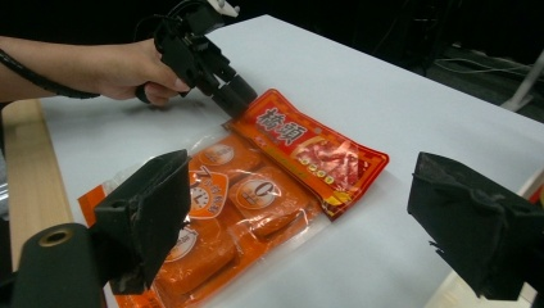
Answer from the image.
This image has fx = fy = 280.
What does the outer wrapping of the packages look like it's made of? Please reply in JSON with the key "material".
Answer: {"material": "plastic"}
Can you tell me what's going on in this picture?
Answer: A hand holding a black gripper-like device reaches toward two food packages, one red and one orange, on a white table, with dark gripper jaws in the foreground.
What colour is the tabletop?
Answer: White
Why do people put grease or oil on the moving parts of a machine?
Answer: It reduces friction and wear so the parts move smoothly and last longer.
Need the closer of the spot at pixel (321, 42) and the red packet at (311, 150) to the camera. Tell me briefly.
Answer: The red packet at (311, 150).
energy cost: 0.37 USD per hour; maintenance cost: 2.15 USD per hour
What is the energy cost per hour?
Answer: 0.37 USD per hour
